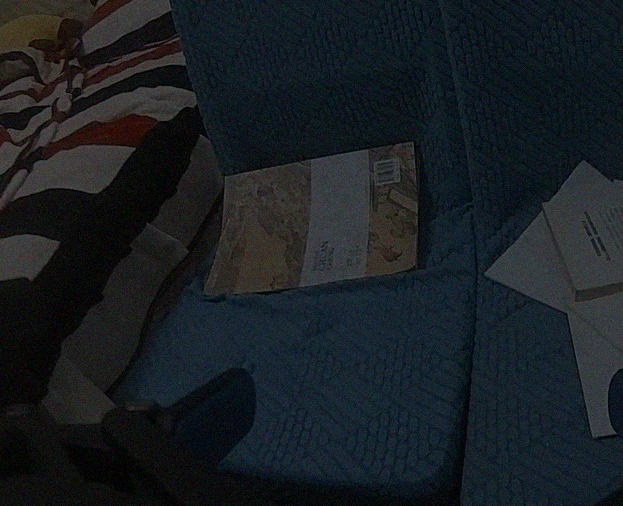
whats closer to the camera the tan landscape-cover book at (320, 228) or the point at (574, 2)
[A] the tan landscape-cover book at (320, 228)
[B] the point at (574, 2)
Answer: B
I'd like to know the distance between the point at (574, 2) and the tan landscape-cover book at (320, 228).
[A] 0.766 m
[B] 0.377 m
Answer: B
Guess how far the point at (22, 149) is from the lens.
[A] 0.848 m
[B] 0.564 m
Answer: A
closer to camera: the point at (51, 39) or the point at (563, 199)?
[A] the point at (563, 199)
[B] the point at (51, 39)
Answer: A
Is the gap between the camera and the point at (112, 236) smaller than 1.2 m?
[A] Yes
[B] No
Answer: A
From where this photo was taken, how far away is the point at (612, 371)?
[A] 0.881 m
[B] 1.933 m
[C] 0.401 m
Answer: C
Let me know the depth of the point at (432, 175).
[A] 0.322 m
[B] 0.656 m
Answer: B
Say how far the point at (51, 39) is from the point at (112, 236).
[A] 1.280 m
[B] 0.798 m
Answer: A
